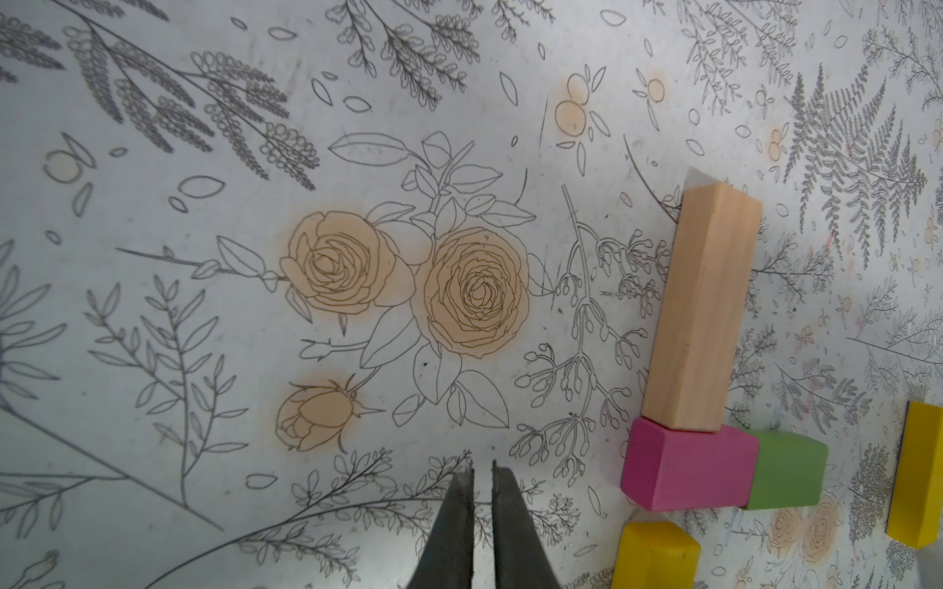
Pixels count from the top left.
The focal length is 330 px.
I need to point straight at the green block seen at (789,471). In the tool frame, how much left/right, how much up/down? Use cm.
14.6 to the right, 5.0 down

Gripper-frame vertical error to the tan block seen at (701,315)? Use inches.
1.0 up

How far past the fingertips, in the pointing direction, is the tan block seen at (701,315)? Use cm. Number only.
4.5

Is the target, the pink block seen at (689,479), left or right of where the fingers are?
right

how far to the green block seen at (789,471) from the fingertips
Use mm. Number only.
160

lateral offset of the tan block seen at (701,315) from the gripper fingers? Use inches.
3.3 to the right

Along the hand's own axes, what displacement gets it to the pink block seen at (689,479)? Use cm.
8.1 to the right, 2.7 down, 2.1 forward

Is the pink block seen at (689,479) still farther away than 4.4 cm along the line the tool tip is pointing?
no

